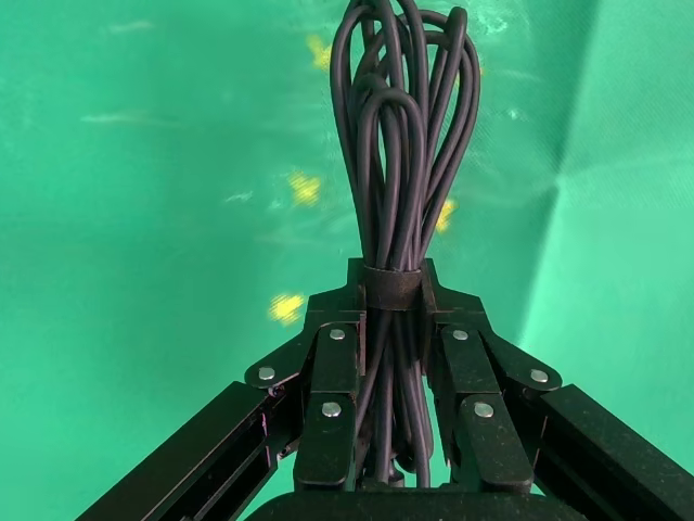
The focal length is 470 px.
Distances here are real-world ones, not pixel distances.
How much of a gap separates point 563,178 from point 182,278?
0.207 m

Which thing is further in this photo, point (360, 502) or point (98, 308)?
point (98, 308)

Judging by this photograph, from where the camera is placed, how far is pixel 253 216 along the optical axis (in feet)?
0.822

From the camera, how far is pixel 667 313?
9.69 inches

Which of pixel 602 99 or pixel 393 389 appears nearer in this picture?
pixel 393 389

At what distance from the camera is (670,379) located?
0.826 ft

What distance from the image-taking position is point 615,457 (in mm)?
84

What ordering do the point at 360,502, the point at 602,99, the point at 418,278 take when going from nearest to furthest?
the point at 360,502 → the point at 418,278 → the point at 602,99

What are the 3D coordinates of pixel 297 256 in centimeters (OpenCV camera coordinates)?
(-2.6, -0.2, 25.2)

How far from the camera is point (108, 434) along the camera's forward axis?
0.269 meters

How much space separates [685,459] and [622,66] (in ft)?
0.719

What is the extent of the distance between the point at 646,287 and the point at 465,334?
18.1 centimetres

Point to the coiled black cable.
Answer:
(397, 141)

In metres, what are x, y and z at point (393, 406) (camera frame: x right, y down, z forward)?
(0.015, 0.047, 0.151)

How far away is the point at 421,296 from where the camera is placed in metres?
0.146

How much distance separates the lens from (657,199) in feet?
0.775

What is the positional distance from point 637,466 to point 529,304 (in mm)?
179

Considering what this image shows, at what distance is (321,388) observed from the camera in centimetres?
10.2
